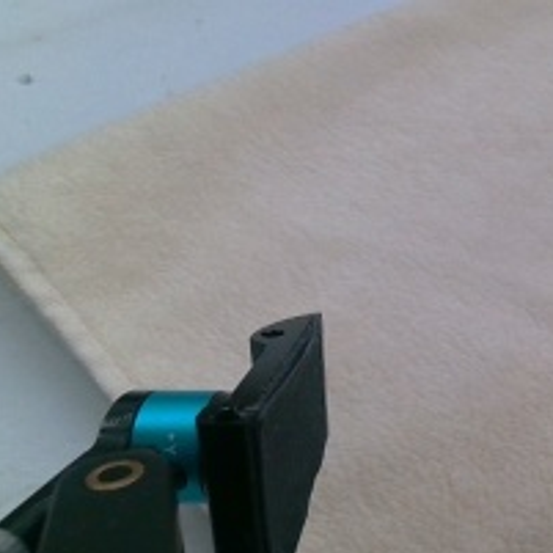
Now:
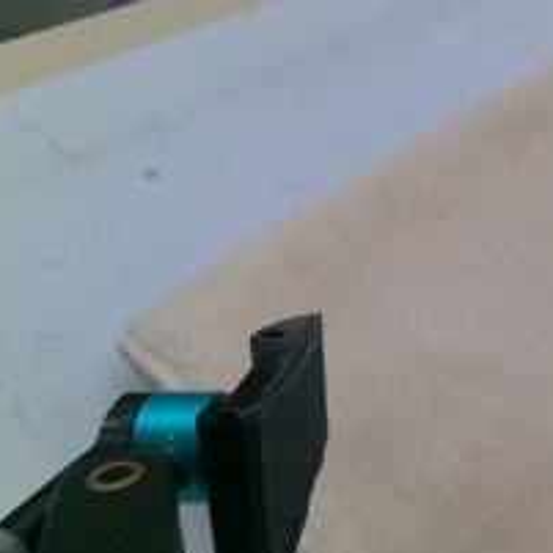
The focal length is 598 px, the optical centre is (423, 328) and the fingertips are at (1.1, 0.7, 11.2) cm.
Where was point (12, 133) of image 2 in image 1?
out of view
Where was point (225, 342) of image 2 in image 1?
[70, 211]
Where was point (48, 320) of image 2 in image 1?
out of view
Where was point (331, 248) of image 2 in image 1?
[199, 134]
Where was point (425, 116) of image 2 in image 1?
[318, 27]
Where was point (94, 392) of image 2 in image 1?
out of view
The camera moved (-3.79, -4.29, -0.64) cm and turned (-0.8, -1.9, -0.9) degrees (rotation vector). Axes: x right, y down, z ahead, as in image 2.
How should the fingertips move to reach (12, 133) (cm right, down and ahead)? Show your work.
Same point in image 1: out of view, so can't triangulate
Estimated depth ≈ 26.4 cm
Right of the camera ≈ -18.4 cm
Down from the camera ≈ -8.7 cm
Offset = (right, down, depth) − fingertips = (-18.4, -8.7, 26.4) − (1.1, 0.7, 11.2) = (-19.5, -9.4, 15.2) cm
Would the fingertips close on that exact spot? no
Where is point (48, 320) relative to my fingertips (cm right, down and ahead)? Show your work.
Same point in image 1: out of view, so can't triangulate
Estimated depth ≈ 20.8 cm
Right of the camera ≈ -13.2 cm
Down from the camera ≈ -0.3 cm
Offset = (right, down, depth) − fingertips = (-13.2, -0.3, 20.8) − (1.1, 0.7, 11.2) = (-14.3, -1.0, 9.6) cm
Would the fingertips close on that exact spot? no
